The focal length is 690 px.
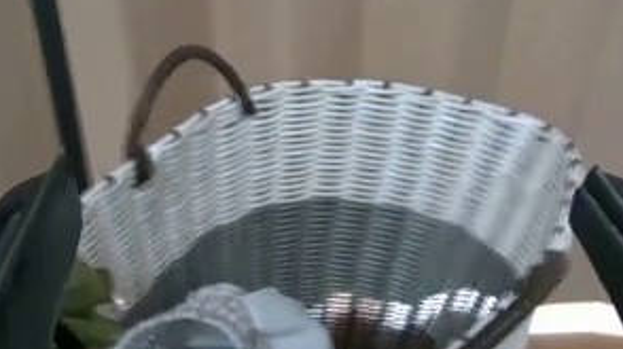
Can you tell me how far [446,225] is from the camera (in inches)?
27.86

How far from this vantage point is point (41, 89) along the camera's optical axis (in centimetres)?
77.0

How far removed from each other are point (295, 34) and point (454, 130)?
239 mm

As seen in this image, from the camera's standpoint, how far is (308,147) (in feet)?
2.28

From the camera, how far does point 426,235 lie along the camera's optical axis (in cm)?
72.4

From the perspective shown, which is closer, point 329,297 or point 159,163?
point 159,163

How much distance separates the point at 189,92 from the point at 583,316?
64.1 cm

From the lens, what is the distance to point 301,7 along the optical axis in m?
0.79

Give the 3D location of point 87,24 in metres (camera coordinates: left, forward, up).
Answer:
(0.242, 0.742, 0.162)

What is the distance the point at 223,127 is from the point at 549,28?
17.37 inches

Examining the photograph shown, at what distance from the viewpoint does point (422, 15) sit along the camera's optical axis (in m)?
0.84

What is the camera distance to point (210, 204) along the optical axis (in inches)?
25.42

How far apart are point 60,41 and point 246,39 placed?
29.0cm

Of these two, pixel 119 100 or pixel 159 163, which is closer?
pixel 159 163

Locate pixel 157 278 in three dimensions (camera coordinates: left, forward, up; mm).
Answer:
(141, 615, -95)

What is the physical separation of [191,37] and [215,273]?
0.884ft

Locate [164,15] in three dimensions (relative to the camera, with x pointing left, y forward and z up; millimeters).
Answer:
(162, 753, 172)

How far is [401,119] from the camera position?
2.353 feet

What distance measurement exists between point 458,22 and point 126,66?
39.9 cm

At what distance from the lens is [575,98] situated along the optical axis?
918 millimetres
